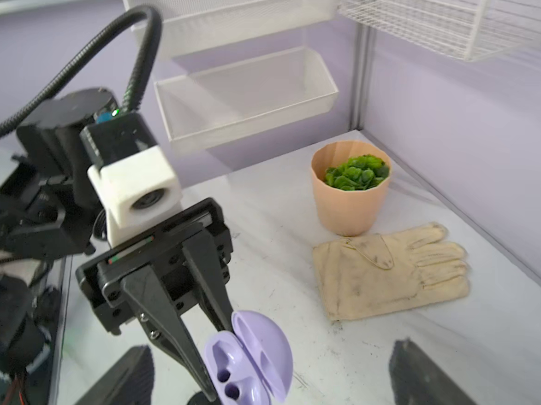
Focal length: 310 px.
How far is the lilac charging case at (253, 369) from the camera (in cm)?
15.1
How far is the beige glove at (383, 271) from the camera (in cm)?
50.9
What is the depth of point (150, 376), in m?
0.10
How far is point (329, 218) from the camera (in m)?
0.56
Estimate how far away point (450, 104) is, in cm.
57.3
